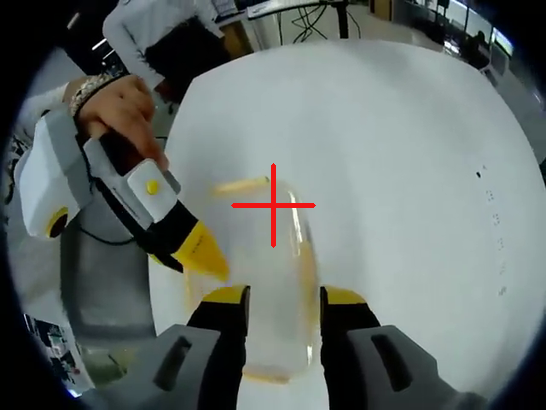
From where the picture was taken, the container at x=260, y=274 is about 20 cm away.
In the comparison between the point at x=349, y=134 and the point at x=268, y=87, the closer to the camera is the point at x=349, y=134.
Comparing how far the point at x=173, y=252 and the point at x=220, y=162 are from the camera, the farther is the point at x=220, y=162.
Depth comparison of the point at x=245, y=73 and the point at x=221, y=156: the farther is the point at x=245, y=73.
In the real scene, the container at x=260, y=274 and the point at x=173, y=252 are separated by 13 cm, point to point.
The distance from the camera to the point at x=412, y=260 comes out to 16 cm.
